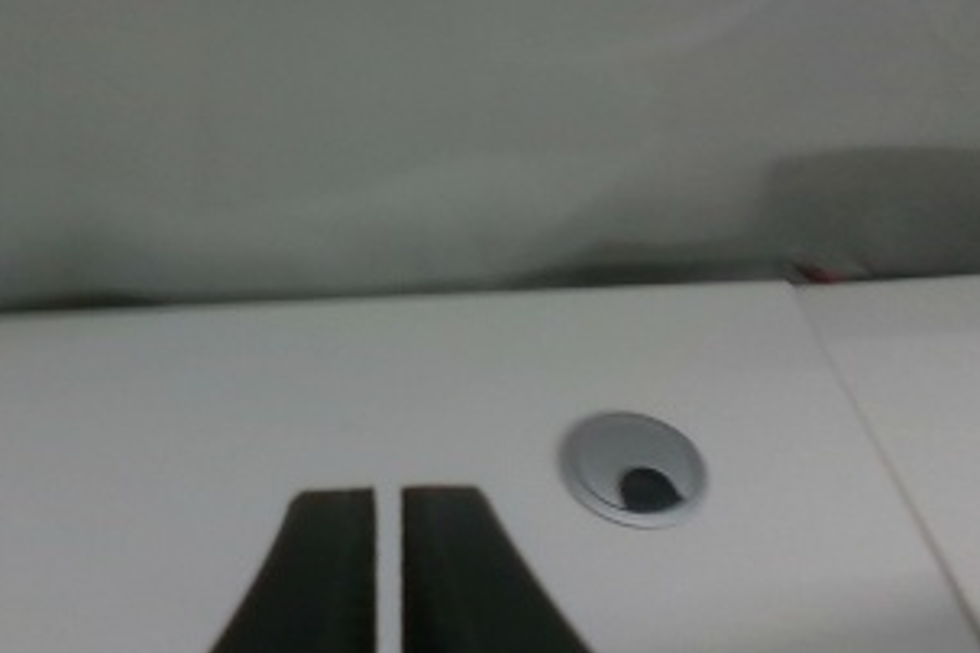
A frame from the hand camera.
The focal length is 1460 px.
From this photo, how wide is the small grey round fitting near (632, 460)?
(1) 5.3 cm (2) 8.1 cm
(1) 5.3 cm
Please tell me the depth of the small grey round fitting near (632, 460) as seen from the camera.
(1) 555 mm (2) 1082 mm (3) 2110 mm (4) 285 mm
(1) 555 mm
